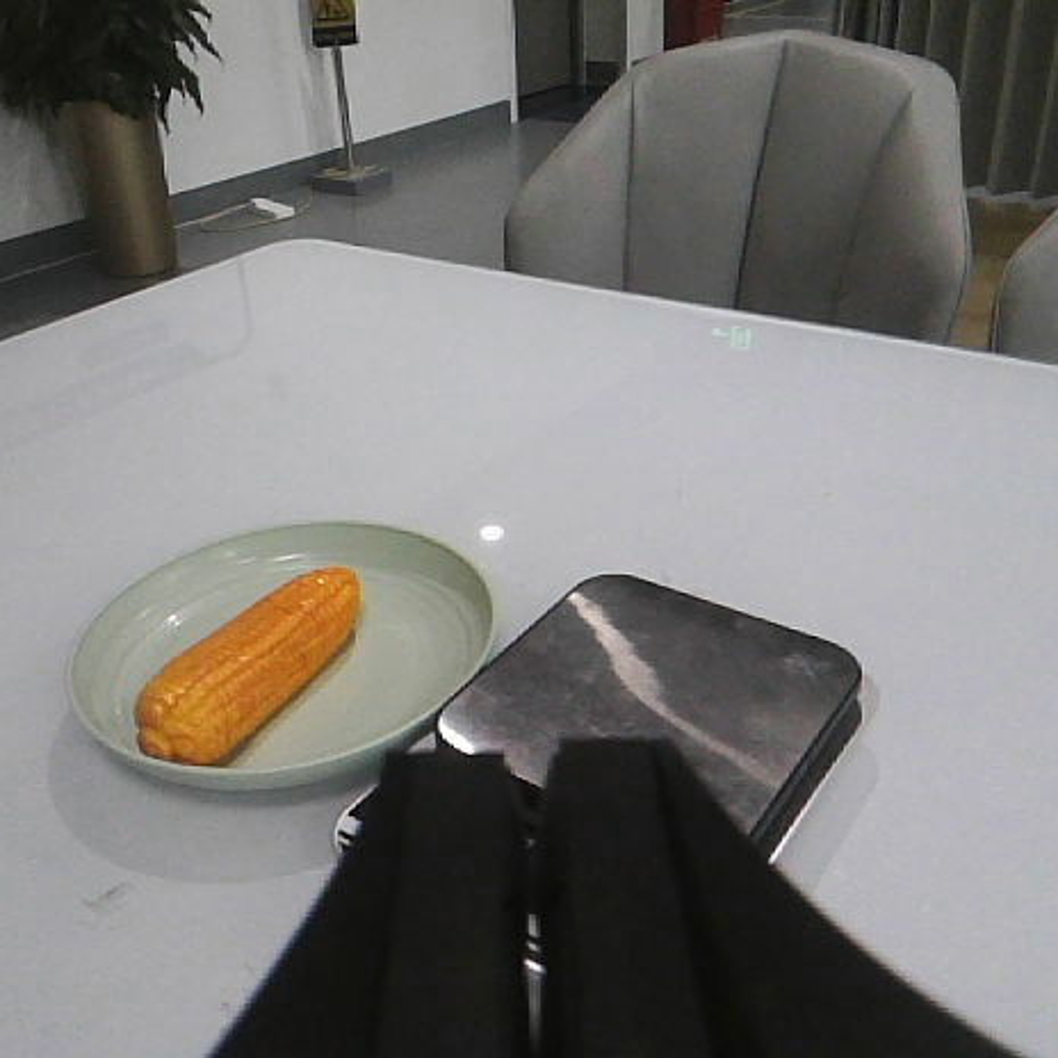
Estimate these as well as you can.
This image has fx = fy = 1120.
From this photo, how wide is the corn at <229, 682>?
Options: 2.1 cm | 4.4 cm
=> 4.4 cm
